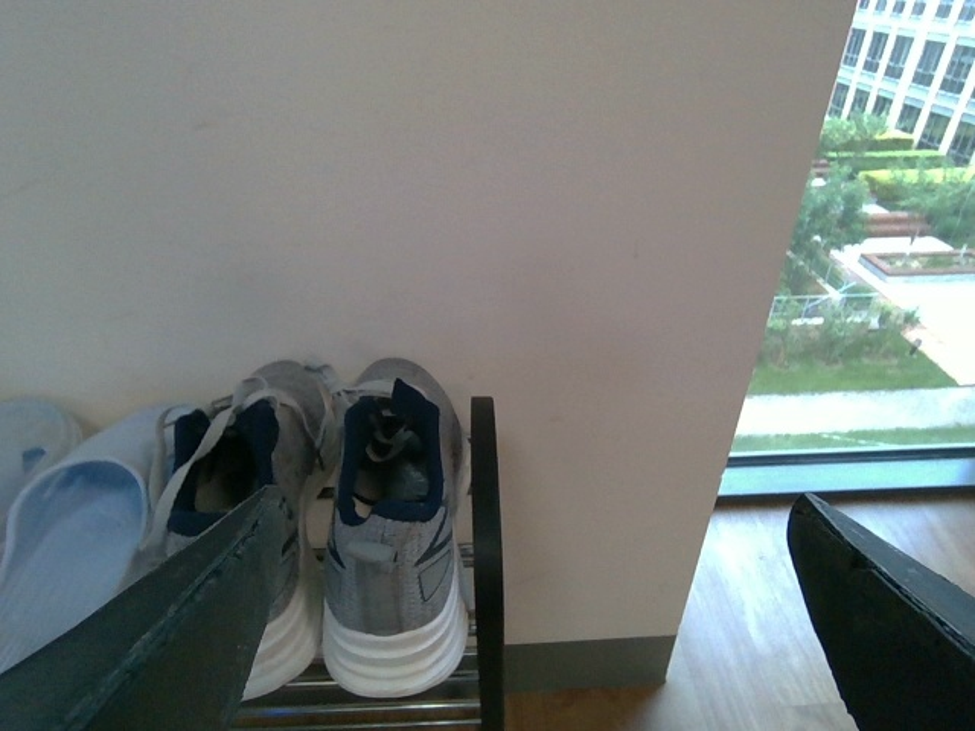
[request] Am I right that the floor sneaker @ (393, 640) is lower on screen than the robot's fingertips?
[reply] Yes.
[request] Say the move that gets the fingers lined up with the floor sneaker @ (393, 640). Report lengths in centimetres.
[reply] Lining up the fingers on the floor sneaker @ (393, 640) means moving them 6.2 cm to the left and 23.4 cm down.
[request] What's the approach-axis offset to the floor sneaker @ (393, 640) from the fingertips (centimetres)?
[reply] The fingertips would come level with the floor sneaker @ (393, 640) after a forward move of 14.5 cm.
